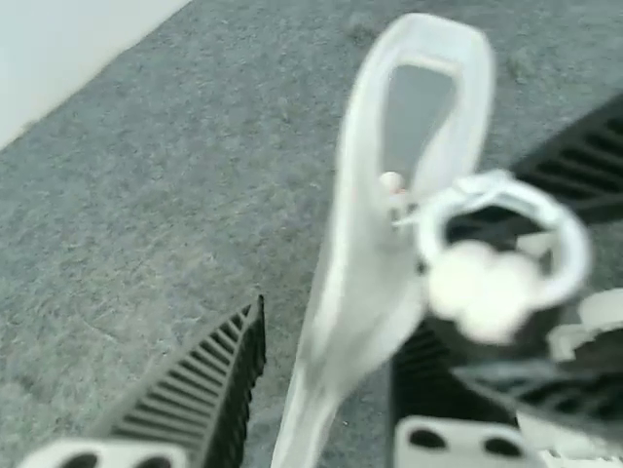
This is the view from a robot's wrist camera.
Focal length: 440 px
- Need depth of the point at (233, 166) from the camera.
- 0.355 m.
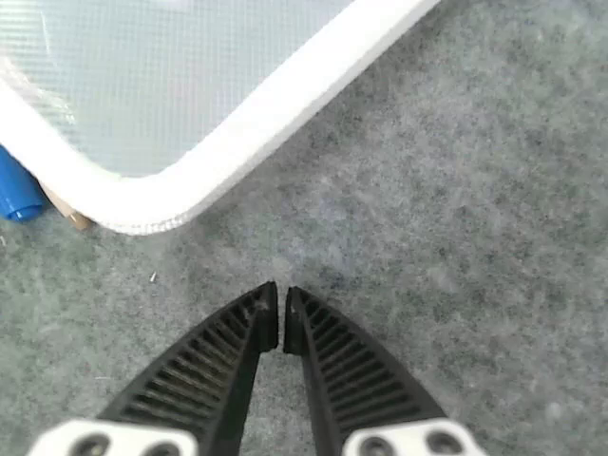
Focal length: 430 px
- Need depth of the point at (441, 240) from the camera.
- 0.158 m.
